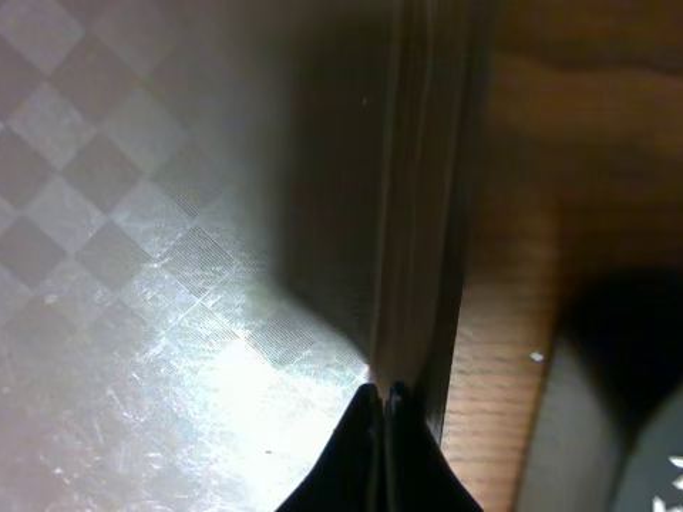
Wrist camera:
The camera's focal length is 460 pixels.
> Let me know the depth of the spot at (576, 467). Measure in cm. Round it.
12
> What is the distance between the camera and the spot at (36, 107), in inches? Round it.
4
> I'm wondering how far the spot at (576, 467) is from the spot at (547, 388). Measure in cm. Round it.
3
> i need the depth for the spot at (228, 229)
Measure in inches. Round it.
4
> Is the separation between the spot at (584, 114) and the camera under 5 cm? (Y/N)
N
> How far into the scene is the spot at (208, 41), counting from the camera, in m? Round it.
0.09
